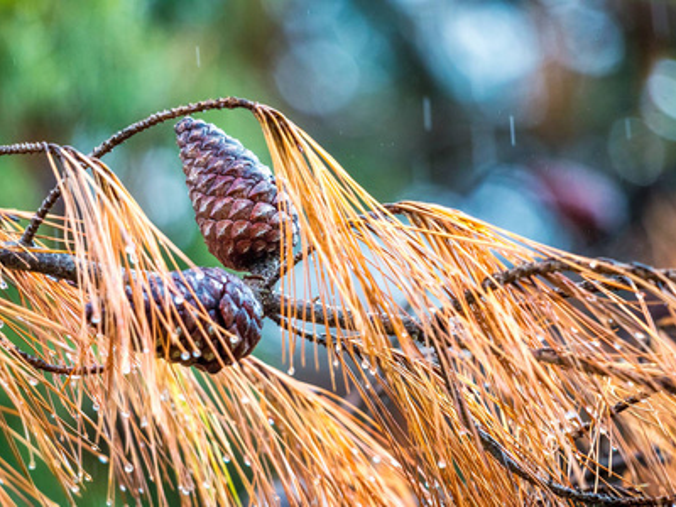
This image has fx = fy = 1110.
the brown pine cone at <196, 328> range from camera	0.440 m.
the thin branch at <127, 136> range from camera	0.439 m.
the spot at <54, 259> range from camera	0.444 m.
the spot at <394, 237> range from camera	0.456 m.
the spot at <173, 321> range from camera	0.431 m.
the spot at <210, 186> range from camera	0.516 m.
